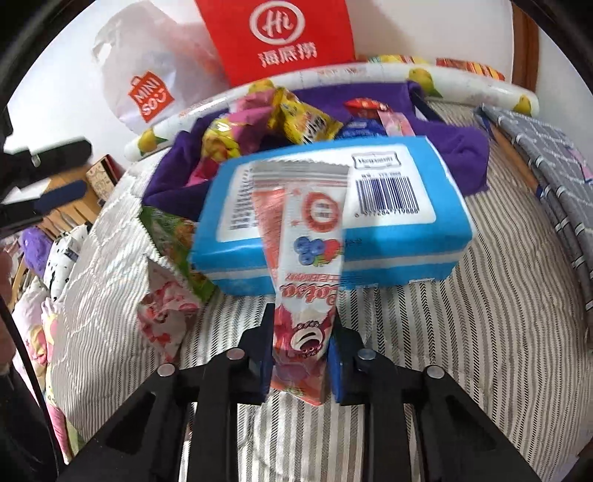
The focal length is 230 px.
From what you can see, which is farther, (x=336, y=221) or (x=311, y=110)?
(x=311, y=110)

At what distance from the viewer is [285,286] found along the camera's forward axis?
8.6cm

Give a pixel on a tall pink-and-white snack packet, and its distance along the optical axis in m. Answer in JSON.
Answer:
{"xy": [302, 296], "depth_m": 0.087}

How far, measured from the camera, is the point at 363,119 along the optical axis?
0.222 metres

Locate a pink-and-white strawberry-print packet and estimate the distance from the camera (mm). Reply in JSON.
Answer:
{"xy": [163, 322], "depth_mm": 137}

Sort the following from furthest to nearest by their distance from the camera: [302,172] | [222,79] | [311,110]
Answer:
[222,79]
[311,110]
[302,172]

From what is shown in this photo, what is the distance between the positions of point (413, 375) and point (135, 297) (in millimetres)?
241

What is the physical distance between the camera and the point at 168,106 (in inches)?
12.16

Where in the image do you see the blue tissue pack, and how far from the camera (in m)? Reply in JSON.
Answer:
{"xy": [389, 207], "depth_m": 0.104}

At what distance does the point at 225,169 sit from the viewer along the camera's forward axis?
0.151 metres

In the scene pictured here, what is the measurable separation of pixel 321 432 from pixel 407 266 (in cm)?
10.9

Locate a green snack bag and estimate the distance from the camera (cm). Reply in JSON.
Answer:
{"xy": [170, 237], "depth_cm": 15.3}

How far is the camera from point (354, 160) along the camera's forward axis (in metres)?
0.125

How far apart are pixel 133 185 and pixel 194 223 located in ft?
0.998

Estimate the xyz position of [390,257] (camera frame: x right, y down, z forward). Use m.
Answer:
(0.045, 0.002, 0.110)

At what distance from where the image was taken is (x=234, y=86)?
32.4 centimetres

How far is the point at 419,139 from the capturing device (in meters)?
0.127

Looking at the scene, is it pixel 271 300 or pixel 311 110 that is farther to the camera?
pixel 311 110

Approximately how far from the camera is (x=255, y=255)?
114 millimetres

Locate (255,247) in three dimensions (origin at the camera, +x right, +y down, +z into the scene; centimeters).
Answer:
(-2.2, -0.2, 11.2)

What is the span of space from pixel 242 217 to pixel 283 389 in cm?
9.5
